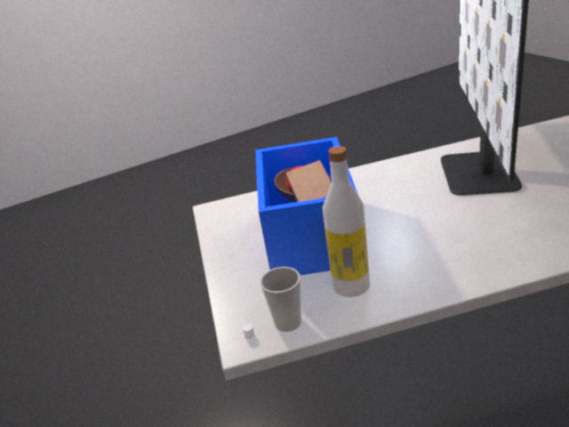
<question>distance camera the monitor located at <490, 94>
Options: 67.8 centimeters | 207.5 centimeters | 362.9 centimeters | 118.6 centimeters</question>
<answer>118.6 centimeters</answer>
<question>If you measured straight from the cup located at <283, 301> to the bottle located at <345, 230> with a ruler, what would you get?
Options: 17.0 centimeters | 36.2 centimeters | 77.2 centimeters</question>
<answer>17.0 centimeters</answer>
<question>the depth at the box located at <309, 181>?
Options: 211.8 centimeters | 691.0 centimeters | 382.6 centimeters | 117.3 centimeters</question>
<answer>117.3 centimeters</answer>
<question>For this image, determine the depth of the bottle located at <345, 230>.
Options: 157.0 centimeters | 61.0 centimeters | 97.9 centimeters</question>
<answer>97.9 centimeters</answer>
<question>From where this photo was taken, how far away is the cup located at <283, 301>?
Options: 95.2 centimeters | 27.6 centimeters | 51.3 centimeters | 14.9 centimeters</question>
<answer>95.2 centimeters</answer>
